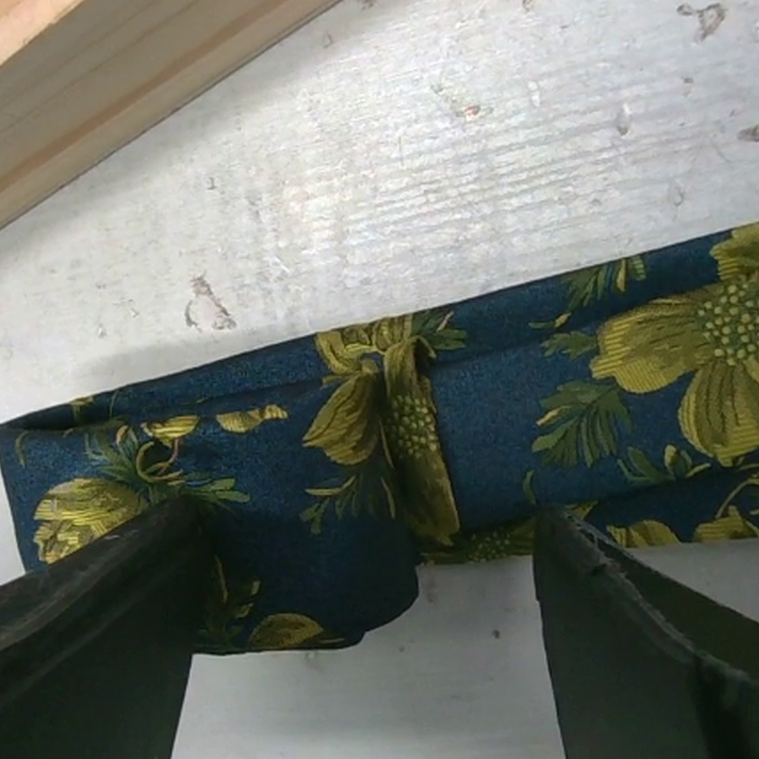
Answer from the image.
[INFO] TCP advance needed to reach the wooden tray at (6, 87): 48 mm
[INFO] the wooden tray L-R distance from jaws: 63 mm left
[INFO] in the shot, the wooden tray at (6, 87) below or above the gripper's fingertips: above
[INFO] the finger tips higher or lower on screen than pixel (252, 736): higher
